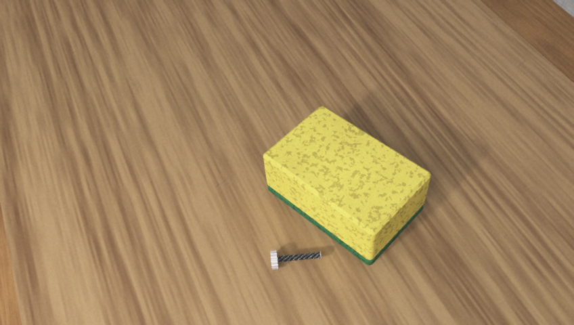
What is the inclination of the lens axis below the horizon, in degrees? about 52°
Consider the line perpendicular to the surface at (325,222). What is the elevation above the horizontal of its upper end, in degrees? about 1°
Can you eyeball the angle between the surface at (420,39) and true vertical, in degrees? about 90°
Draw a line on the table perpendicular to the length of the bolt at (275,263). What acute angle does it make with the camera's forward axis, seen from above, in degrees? about 4°
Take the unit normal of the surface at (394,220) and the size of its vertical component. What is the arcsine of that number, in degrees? about 0°
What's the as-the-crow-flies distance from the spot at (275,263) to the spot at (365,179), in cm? about 7.4 centimeters
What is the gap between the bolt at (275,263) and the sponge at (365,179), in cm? about 1.4 centimeters
